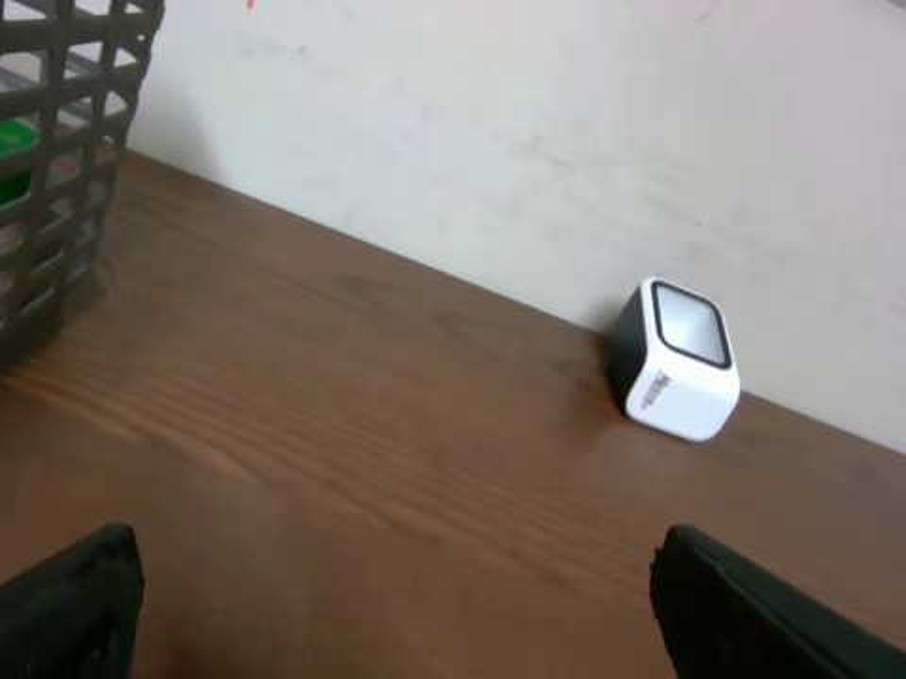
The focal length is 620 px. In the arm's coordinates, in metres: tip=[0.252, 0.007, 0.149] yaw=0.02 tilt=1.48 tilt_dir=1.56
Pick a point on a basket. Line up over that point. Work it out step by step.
Basket: at (50, 48)
Going straight down, the gripper lands: below the picture
Gap right in the picture: about -0.132 m
Gap up in the picture: about 0.168 m
Picture right, in the arm's axes = (cos(yaw), sin(yaw)) = (cos(0.02), sin(0.02)) = (1.000, 0.020)
Picture up, in the arm's axes = (-sin(yaw), cos(yaw)) = (-0.020, 1.000)
Move = gap right * picture right + gap up * picture up = -0.132 * (1.000, 0.020) + 0.168 * (-0.020, 1.000) = (-0.135, 0.165) m
New position = tip + move = (0.252, 0.007) + (-0.135, 0.165) = (0.117, 0.172) m
Length of the move = sqrt((-0.135)^2 + 0.165^2) = 0.213 m
Lined up before the move (within 0.02 m)? 0.213 >= 0.02, so no
